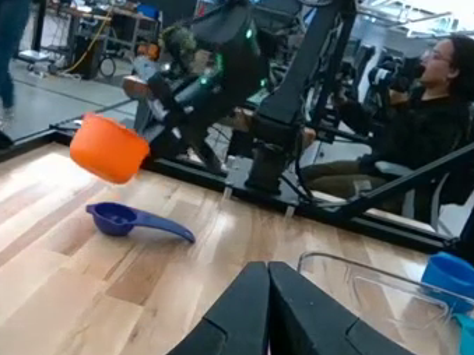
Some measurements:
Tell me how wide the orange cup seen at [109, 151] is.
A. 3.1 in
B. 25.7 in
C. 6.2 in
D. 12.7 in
A.

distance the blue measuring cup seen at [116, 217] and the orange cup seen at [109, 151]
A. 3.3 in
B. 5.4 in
A.

